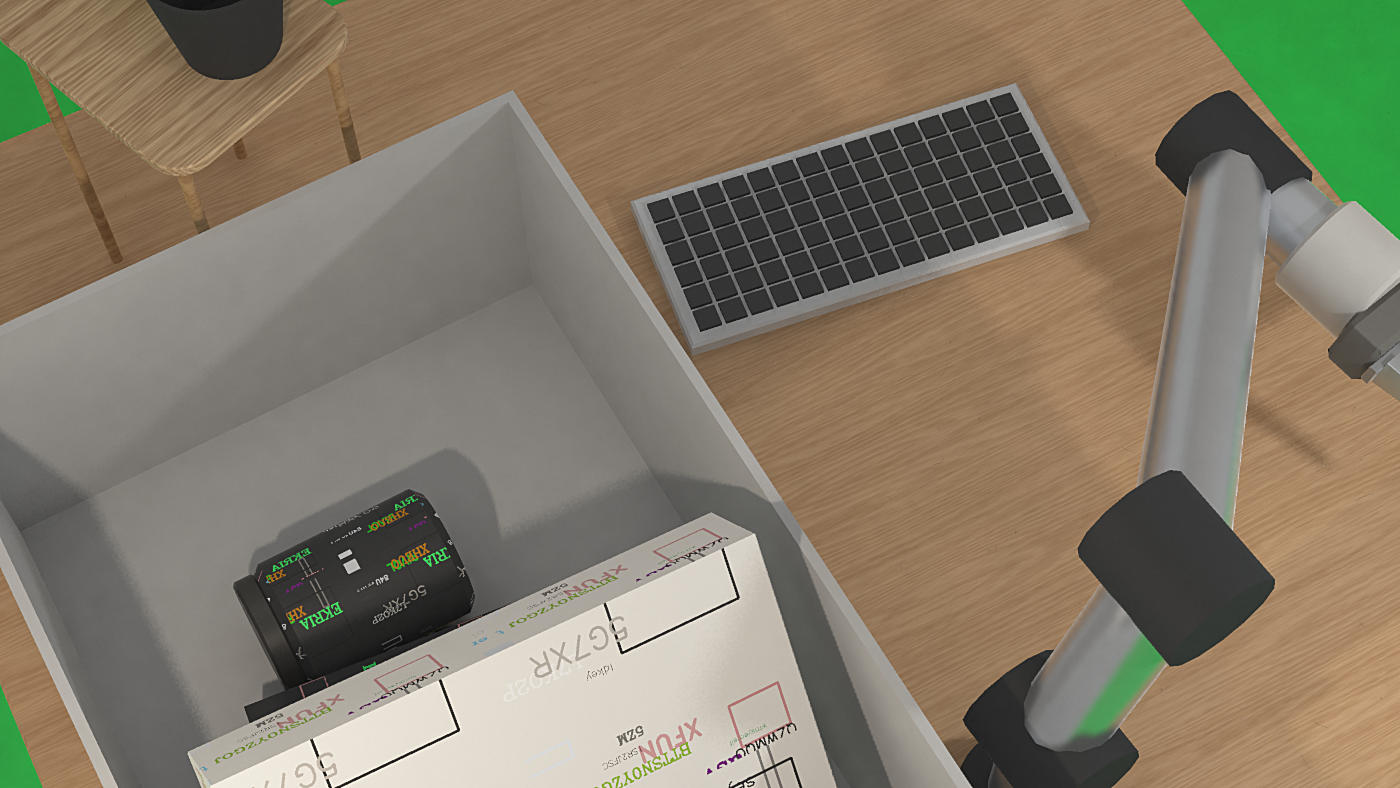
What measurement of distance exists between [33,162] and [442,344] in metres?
0.345

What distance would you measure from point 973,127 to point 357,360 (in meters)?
0.476

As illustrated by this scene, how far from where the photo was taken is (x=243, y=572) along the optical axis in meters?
1.532

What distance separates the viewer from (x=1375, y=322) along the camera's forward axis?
145.1cm

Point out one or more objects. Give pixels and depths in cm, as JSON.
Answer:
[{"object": "jar", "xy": [356, 590], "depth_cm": 143.2}]

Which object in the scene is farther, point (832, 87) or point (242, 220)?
point (832, 87)

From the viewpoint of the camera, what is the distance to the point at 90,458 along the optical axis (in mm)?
1521

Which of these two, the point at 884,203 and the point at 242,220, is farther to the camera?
the point at 884,203

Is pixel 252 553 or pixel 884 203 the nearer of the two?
pixel 252 553

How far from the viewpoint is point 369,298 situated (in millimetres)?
1543

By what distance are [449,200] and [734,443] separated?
0.292m

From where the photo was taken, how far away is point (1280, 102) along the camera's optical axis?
2628 mm

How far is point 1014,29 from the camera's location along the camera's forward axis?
1.747 meters

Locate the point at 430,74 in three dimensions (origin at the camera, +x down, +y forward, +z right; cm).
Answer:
(-23.8, 173.1, -20.1)

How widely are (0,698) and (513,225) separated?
1.010m

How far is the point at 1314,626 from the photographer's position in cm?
151.1

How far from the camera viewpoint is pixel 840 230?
1.641 meters

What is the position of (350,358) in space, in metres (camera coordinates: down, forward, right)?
(-0.024, 1.590, -0.240)
